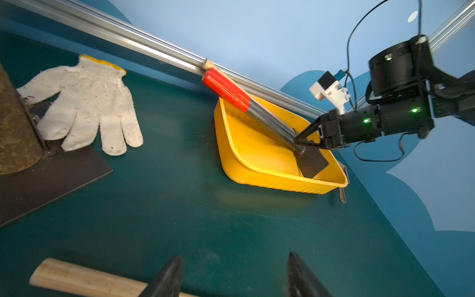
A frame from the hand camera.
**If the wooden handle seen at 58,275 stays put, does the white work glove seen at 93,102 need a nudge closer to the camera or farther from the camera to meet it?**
closer

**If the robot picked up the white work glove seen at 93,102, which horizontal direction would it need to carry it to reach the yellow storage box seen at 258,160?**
right

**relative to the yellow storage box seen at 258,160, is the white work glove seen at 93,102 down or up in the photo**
up

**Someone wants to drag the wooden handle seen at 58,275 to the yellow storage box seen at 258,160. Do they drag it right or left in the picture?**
right

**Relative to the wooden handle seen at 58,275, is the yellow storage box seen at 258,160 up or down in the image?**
up

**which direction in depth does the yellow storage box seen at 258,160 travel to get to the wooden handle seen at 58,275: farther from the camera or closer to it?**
closer

